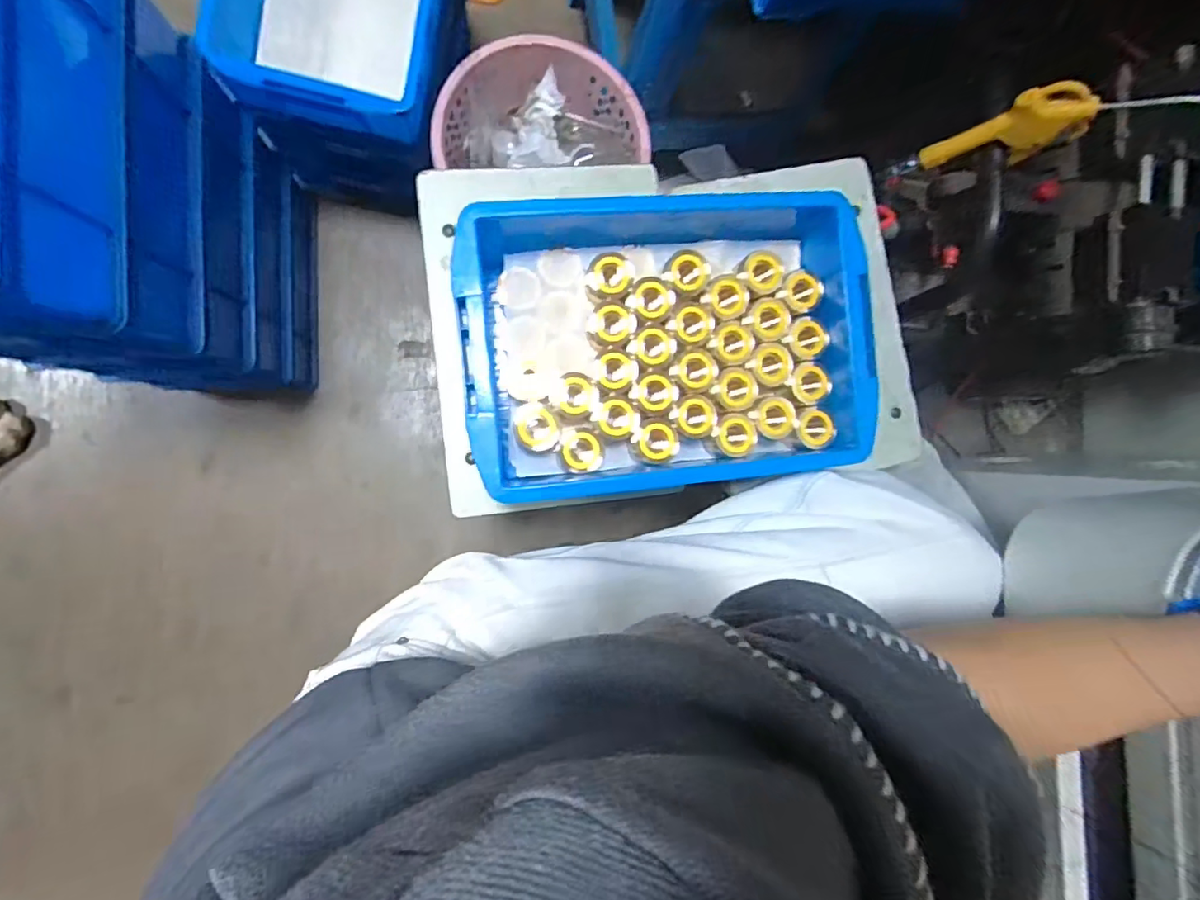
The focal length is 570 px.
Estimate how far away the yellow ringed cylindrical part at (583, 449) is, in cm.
50.8
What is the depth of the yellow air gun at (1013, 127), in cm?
55.8
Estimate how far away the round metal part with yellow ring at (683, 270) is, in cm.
51.8
